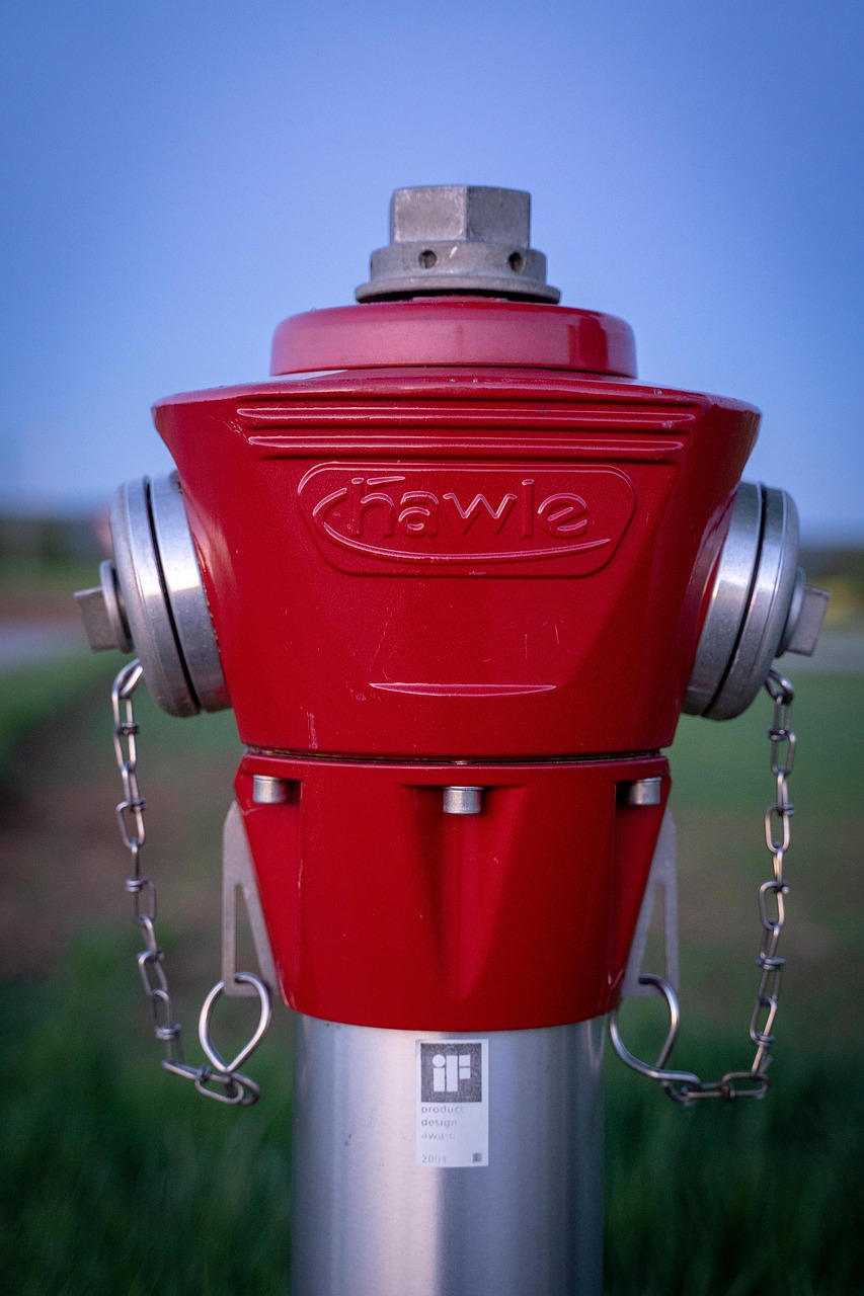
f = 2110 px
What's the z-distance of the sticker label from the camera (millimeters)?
1007
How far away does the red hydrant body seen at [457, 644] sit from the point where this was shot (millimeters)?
964
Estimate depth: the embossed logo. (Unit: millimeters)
953
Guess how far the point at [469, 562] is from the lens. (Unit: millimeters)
955
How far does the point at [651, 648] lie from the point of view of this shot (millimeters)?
987
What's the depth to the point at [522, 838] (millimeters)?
989
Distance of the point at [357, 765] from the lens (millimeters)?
988
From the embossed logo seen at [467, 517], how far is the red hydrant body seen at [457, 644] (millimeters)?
58
